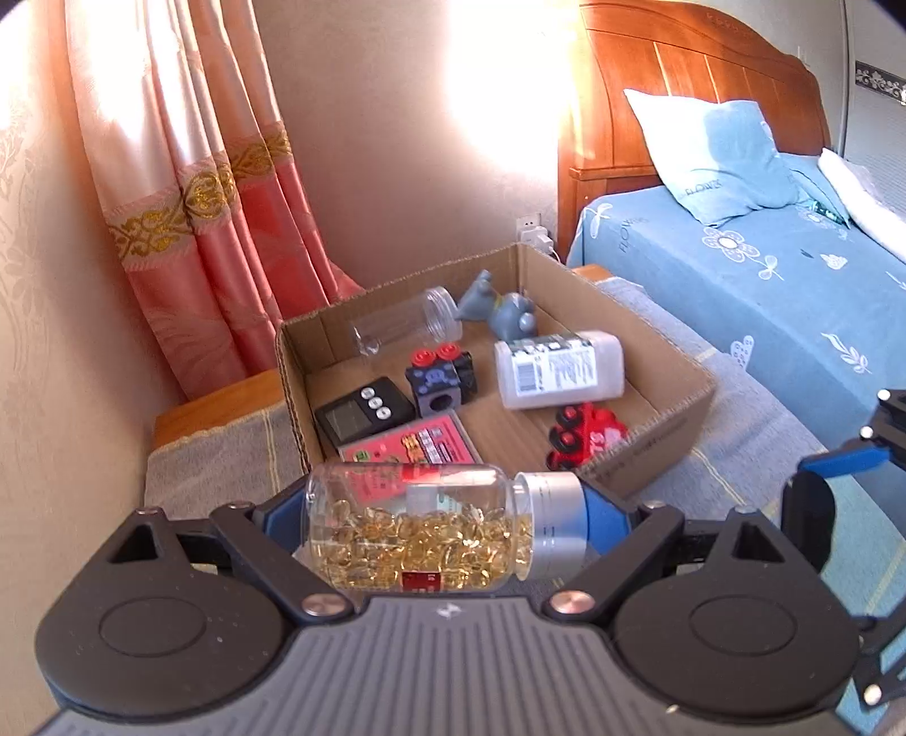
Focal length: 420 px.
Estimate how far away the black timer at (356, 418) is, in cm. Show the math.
Real size ≈ 6.7 cm
Opposite edges: (326, 433), (403, 395)
Apparent size = √((403 - 326)² + (433 - 395)²) = 86 px
Distance = focal length × real size / apparent size = 420 × 6.7 / 86 = 32.7 cm
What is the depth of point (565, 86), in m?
0.804
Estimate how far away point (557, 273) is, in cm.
36.5
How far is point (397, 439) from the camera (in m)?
0.289
